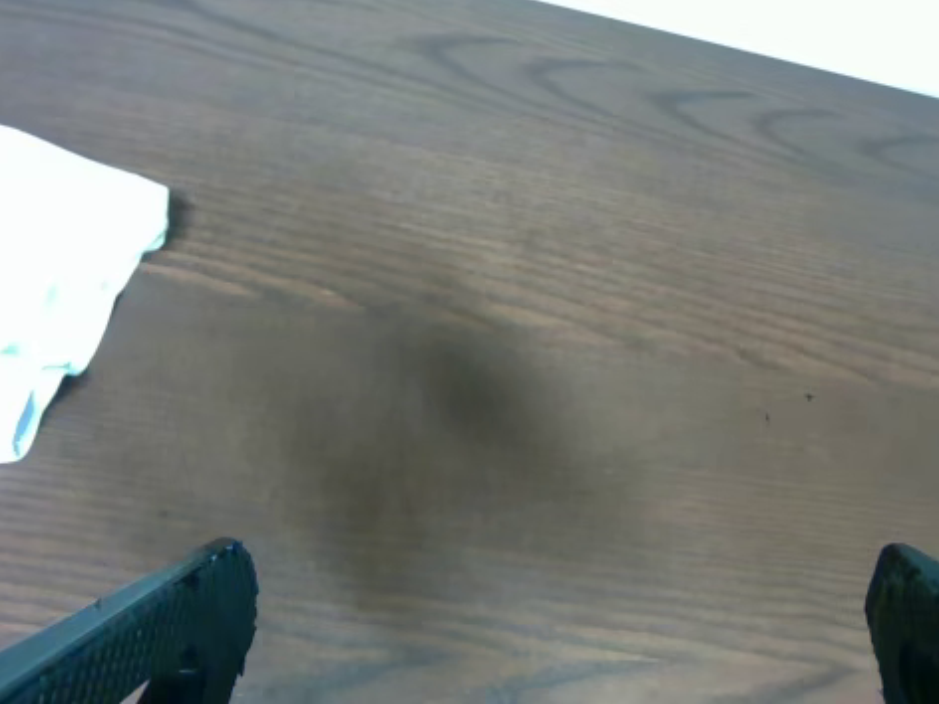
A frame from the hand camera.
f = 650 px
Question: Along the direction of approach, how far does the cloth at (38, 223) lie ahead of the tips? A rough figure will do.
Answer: About 25 centimetres

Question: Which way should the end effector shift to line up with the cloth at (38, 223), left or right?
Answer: Left

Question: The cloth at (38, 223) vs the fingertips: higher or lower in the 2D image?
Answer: Higher

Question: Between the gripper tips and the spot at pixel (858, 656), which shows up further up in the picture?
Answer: The gripper tips

